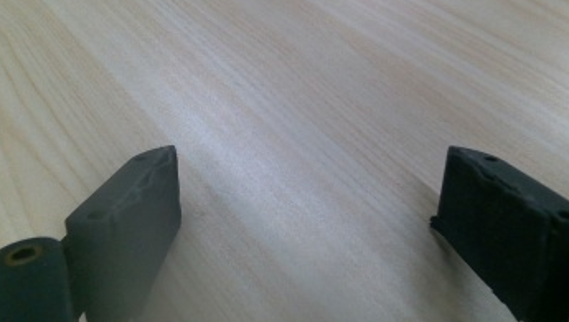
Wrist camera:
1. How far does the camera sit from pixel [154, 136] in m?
0.153
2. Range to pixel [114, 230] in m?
0.066
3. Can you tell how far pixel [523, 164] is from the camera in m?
0.149
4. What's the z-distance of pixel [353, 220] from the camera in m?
0.137
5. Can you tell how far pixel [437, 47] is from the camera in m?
0.179
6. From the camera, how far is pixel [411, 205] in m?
0.140
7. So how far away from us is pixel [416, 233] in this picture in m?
0.135
